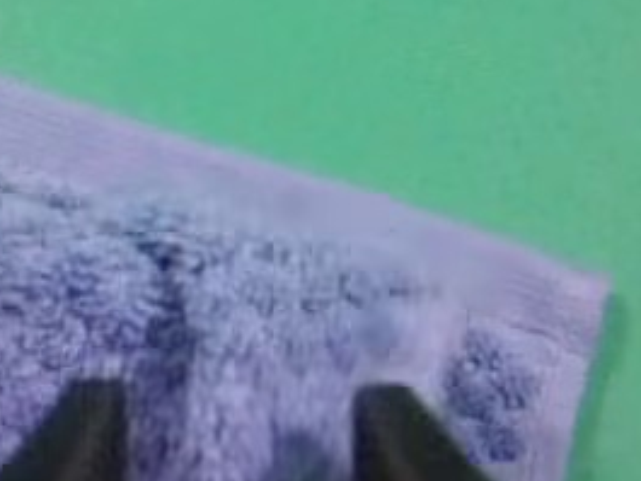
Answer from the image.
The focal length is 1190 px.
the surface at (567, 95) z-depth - 20.7 cm
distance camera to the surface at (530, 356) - 19.3 cm
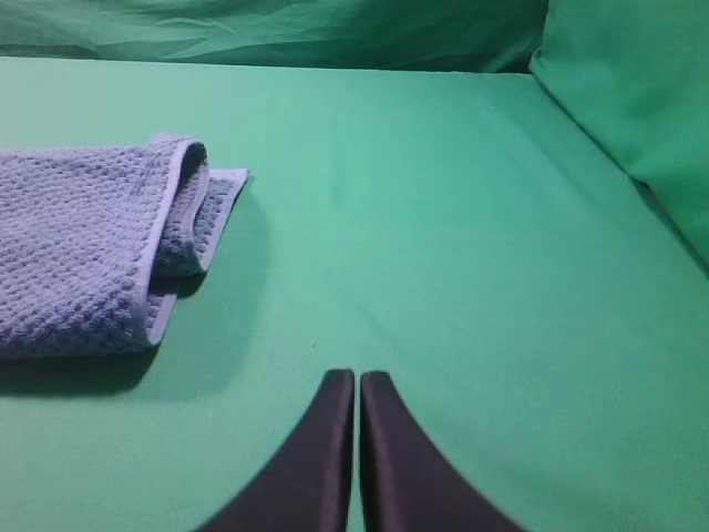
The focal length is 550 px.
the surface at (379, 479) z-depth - 8.0 cm
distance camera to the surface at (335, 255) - 37.2 cm
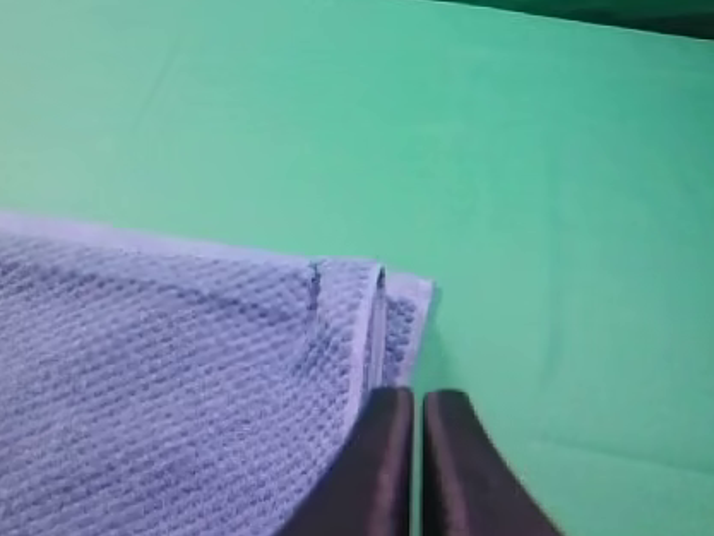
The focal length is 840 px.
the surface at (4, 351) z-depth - 48.4 cm
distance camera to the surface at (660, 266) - 52.7 cm
